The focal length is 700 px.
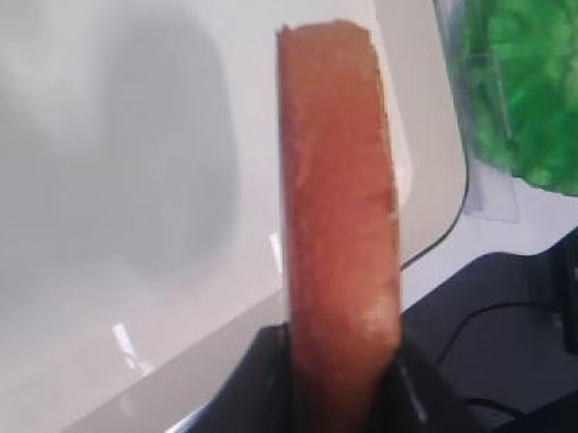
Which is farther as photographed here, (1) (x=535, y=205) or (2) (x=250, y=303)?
(1) (x=535, y=205)

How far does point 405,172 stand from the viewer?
1.009 ft

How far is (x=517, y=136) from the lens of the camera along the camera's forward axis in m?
0.316

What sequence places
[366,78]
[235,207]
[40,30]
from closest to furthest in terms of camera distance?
1. [366,78]
2. [40,30]
3. [235,207]

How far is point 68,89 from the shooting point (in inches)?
8.58

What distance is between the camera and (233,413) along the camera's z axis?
0.089 metres

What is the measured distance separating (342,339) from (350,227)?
1.5 centimetres

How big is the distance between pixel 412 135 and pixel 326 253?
21.6 centimetres

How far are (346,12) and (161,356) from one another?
14.7 centimetres

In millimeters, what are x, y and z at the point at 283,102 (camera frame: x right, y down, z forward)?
(-1, -16, 99)

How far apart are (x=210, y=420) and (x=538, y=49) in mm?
253

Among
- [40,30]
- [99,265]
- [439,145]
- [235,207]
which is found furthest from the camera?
[439,145]

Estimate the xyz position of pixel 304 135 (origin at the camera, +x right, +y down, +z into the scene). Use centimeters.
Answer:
(0.2, -1.1, 9.5)

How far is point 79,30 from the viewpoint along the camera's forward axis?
0.713 feet

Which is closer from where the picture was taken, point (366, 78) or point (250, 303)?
point (366, 78)

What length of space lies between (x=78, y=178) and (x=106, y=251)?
2.6 cm

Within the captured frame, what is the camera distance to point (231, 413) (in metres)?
0.089

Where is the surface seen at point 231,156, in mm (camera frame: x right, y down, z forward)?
(-21, -21, 253)

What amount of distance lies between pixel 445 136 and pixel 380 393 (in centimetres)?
21.0

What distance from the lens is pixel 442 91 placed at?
0.284 m

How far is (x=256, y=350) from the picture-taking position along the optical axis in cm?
10.8

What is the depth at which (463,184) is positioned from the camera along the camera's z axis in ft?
0.966

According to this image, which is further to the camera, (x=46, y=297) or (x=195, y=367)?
(x=195, y=367)
